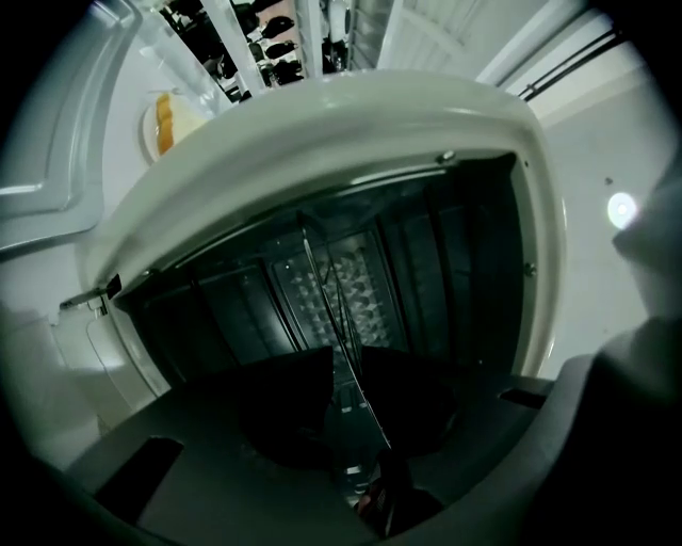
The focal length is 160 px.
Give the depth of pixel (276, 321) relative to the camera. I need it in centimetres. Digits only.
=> 30.0
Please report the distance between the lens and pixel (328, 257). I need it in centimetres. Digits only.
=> 27.7
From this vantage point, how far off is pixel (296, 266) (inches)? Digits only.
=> 10.9
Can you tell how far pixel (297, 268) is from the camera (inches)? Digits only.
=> 11.0
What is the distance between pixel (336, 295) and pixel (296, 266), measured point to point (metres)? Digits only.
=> 0.089
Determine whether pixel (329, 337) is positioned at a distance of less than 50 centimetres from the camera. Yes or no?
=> Yes
